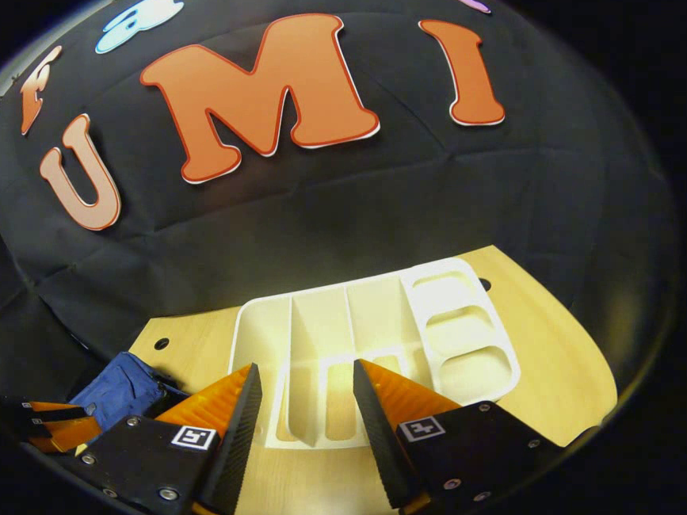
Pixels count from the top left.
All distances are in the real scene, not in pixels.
Prompt: What is the Euclidean distance between the spot at 110,151 and the spot at 343,301? Reply in plain English.
Response: The estimated distance from the spot at 343,301 to the spot at 110,151 is 537 mm.

Prompt: What is the Euclidean distance between the spot at 318,194 and the spot at 184,360? Reply in plain English.
Response: The estimated distance from the spot at 184,360 to the spot at 318,194 is 506 mm.

Prompt: What is the Euclidean distance between the spot at 239,435 and the spot at 79,246? Reply in plain English.
Response: The estimated distance from the spot at 79,246 to the spot at 239,435 is 726 mm.

Prompt: Guess how far the spot at 184,360 is from the lens. Reply in plain English.
Response: Judging by eye, the spot at 184,360 is 448 mm from the camera.

Prompt: How much distance separates the camera from the spot at 79,246? Reply in plain English.
Response: In this image, the depth of the spot at 79,246 is roughly 388 mm.

